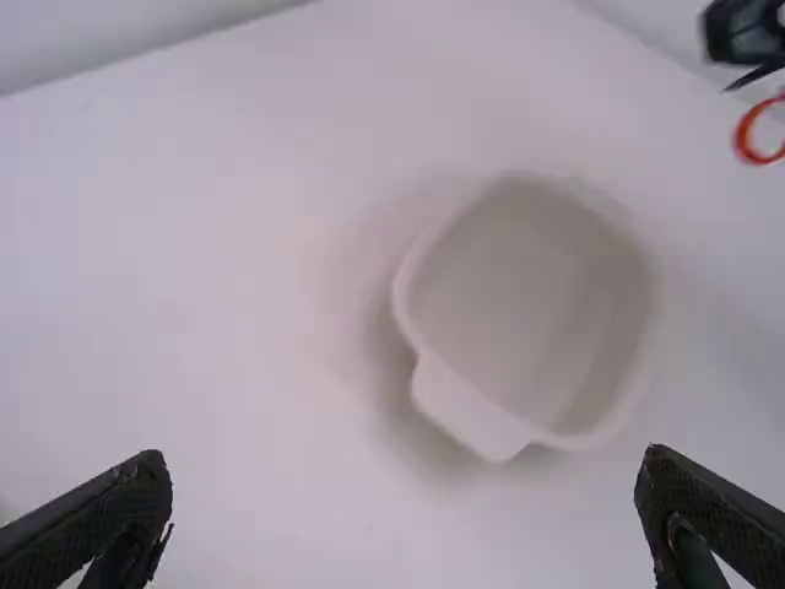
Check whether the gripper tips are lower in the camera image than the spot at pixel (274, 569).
No.
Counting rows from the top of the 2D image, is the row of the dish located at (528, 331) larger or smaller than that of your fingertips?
Smaller.
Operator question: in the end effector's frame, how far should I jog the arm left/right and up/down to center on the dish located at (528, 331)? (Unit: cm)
8 cm to the right, 9 cm down.
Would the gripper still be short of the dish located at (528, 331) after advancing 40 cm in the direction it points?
No.
